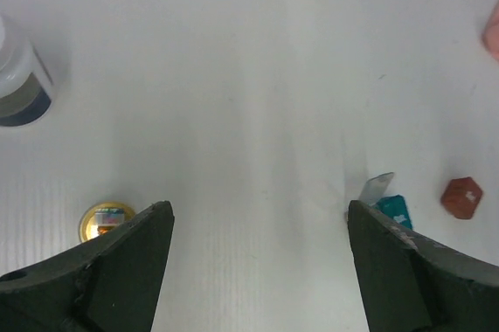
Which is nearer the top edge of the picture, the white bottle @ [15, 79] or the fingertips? the white bottle @ [15, 79]
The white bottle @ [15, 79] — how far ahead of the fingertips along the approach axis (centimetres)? 6
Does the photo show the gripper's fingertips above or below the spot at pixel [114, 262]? above
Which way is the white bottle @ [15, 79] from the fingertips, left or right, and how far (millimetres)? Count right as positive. -122
